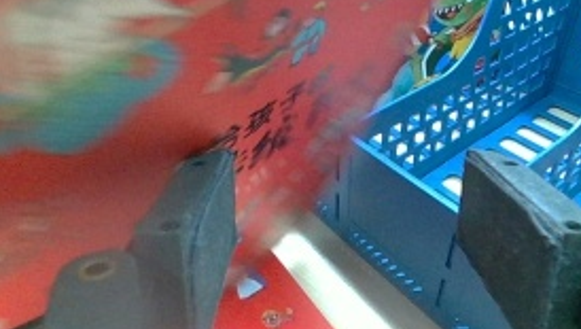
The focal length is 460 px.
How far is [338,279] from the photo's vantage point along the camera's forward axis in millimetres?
285

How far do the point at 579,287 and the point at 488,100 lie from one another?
285 millimetres

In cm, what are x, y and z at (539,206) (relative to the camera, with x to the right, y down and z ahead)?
(5.0, 0.8, 9.1)

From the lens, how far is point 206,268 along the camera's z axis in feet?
0.307

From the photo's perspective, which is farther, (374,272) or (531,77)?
(531,77)

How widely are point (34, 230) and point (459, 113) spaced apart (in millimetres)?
300

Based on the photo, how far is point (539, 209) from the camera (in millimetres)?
90

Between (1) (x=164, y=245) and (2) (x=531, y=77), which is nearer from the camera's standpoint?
(1) (x=164, y=245)

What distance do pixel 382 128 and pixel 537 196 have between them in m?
0.190

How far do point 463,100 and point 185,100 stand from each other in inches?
10.76

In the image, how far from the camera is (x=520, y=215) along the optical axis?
0.094 metres

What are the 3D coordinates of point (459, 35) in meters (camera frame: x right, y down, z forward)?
(0.142, -0.109, 0.381)

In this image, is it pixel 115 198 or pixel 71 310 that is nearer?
pixel 71 310

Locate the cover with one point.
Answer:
(18, 60)

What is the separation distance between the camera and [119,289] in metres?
0.071

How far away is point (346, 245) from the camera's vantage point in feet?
0.999

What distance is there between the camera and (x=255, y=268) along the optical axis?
26.5cm

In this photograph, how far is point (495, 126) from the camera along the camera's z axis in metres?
0.371
